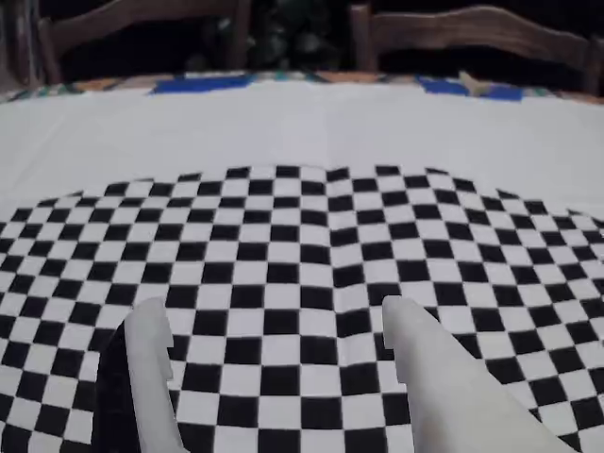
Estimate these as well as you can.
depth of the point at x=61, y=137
47.5 centimetres
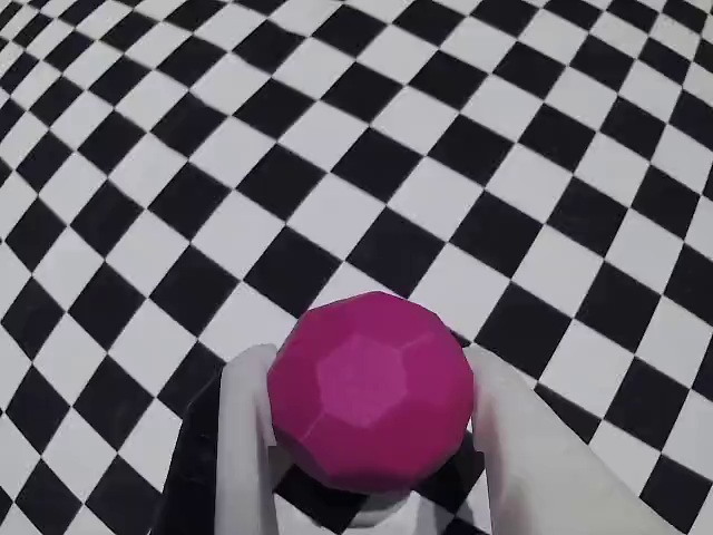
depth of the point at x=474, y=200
17.3 centimetres
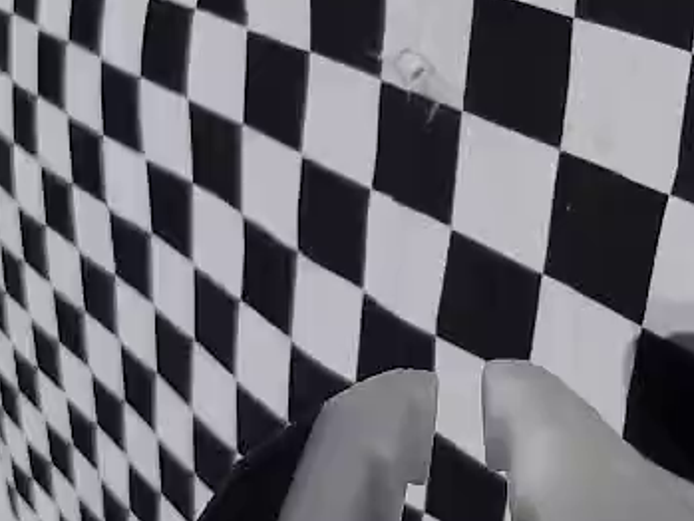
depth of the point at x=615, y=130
14.9 centimetres
